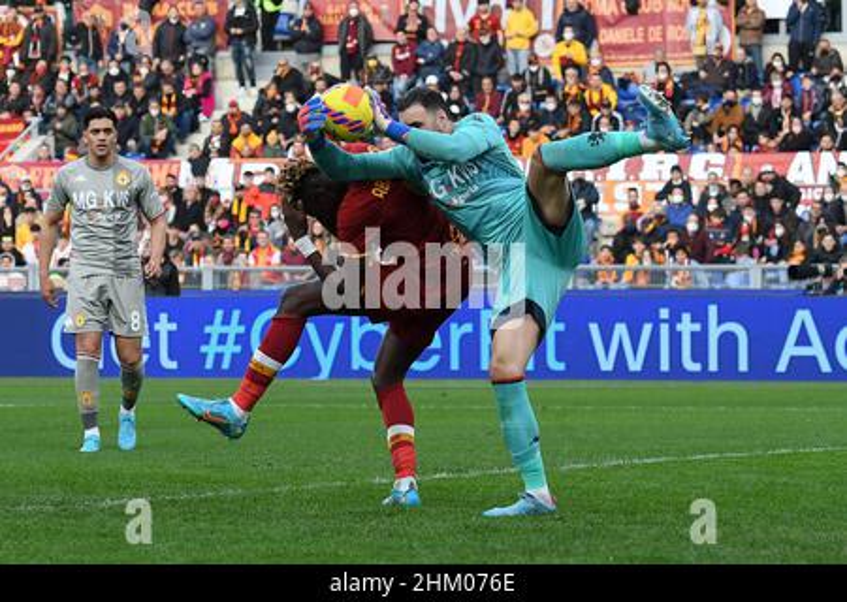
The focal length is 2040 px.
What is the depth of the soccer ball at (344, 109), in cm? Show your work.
Edges: (347, 83), (347, 142)
Actual size ≈ 29.4 cm
Size in pixels = 142 − 83 = 59 px
Depth = focal length × actual size ÷ size in pixels = 2040 × 29.4 ÷ 59 = 1016.5 cm
